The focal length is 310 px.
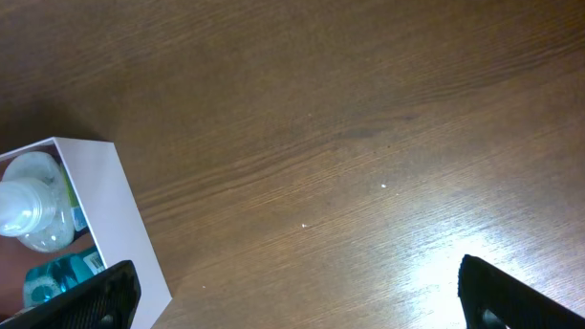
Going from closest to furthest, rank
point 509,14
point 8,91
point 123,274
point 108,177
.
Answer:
point 123,274, point 108,177, point 8,91, point 509,14

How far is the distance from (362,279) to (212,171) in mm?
213

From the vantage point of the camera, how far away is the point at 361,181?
14.06 inches

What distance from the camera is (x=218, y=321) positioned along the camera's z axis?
0.353 meters

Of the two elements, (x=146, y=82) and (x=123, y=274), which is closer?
(x=123, y=274)

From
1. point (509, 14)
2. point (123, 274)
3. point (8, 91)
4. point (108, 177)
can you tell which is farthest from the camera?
point (509, 14)

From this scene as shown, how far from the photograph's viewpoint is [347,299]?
36.0 centimetres

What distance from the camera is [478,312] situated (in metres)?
0.085

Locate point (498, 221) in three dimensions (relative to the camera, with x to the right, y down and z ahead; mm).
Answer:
(242, 67, 367)

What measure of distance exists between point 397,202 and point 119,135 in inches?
12.78

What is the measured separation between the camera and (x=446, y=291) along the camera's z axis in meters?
0.366

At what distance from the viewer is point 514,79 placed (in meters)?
0.364

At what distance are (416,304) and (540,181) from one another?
20.7 cm

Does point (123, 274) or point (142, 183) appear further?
point (142, 183)

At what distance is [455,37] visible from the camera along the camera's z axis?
0.359m

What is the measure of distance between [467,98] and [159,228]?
0.384m

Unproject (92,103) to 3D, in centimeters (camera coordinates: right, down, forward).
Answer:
(-22.4, -6.8, 34.0)

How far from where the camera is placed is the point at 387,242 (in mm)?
361

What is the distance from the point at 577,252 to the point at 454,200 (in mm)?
164

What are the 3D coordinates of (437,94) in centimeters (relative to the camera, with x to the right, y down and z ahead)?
(16.7, -8.1, 35.9)

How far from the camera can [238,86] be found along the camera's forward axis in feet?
1.141

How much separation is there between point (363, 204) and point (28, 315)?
32.5 cm

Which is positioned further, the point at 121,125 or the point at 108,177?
the point at 121,125
